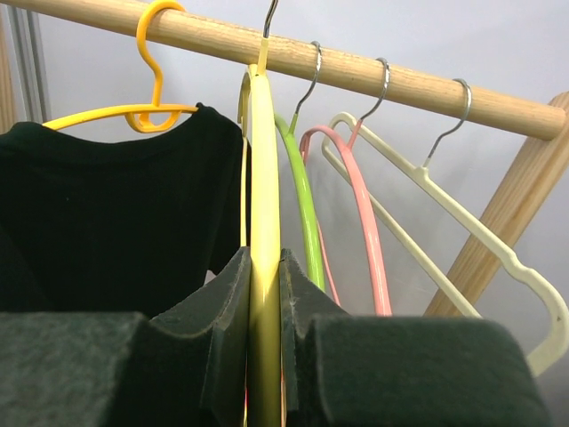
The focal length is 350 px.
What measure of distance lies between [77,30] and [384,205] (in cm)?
60.2

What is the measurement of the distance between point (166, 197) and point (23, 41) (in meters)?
0.507

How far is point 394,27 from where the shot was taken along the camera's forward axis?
1.485 feet

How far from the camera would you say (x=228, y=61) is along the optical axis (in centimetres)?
53.5

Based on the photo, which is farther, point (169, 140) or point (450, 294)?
point (169, 140)

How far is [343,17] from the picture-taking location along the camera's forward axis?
18.47 inches

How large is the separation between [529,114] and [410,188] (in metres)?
0.243

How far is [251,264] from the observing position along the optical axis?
12.6 cm

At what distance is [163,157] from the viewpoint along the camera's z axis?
33.2 centimetres

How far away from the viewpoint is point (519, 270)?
242 millimetres

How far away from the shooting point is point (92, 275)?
316 mm

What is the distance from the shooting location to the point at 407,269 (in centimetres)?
58.1

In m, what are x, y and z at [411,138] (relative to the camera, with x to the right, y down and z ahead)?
(0.185, -0.104, 0.492)

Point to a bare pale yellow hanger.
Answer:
[265, 160]

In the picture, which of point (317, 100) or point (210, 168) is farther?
point (317, 100)

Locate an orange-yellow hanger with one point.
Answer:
(141, 111)

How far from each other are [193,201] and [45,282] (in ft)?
0.570

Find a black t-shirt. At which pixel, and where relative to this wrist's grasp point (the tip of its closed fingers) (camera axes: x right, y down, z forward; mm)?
(106,213), offset (-149, -17, 155)

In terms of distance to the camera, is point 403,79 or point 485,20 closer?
point 403,79

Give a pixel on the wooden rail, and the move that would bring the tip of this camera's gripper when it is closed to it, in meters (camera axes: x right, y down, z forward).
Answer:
[356, 71], offset (0.066, -0.132, 0.129)

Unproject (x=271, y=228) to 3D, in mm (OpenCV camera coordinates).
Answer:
(-4, 6, 132)
